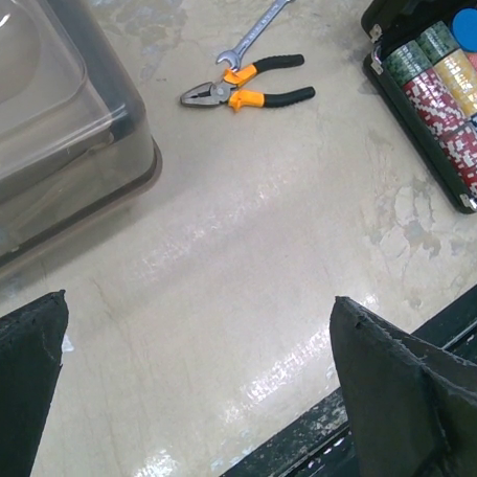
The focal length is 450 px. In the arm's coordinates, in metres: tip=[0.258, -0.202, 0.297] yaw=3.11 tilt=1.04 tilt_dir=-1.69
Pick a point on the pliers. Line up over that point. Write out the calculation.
Pliers: pixel (211, 94)
Going straight down, the gripper lands at: (165, 310)
Gap right in the picture ≈ 0.038 m
Gap up in the picture ≈ 0.214 m
Picture right, in the arm's axes = (cos(yaw), sin(yaw)) = (cos(3.11), sin(3.11)) = (-1.000, 0.032)
Picture up, in the arm's axes = (-sin(yaw), cos(yaw)) = (-0.032, -1.000)
Move = gap right × picture right + gap up × picture up = 0.038 × (-1.000, 0.032) + 0.214 × (-0.032, -1.000) = (-0.045, -0.213) m
Goal = tip + move = (0.258, -0.202) + (-0.045, -0.213) = (0.213, -0.415) m
Length of the move = √((-0.045)² + (-0.213)²) = 0.218 m
Lined up to begin with (within 0.02 m)? 0.218 ≥ 0.02, so no
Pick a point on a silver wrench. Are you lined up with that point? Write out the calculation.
Silver wrench: pixel (267, 17)
Going straight down, the gripper lands at: (165, 310)
Gap right in the picture ≈ 0.098 m
Gap up in the picture ≈ 0.315 m
Picture right, in the arm's axes = (cos(yaw), sin(yaw)) = (cos(3.11), sin(3.11)) = (-1.000, 0.032)
Picture up, in the arm's axes = (-sin(yaw), cos(yaw)) = (-0.032, -1.000)
Move = gap right × picture right + gap up × picture up = 0.098 × (-1.000, 0.032) + 0.315 × (-0.032, -1.000) = (-0.108, -0.312) m
Goal = tip + move = (0.258, -0.202) + (-0.108, -0.312) = (0.150, -0.514) m
Length of the move = √((-0.108)² + (-0.312)²) = 0.330 m
Lined up (within 0.02 m)? 0.330 ≥ 0.02, so no
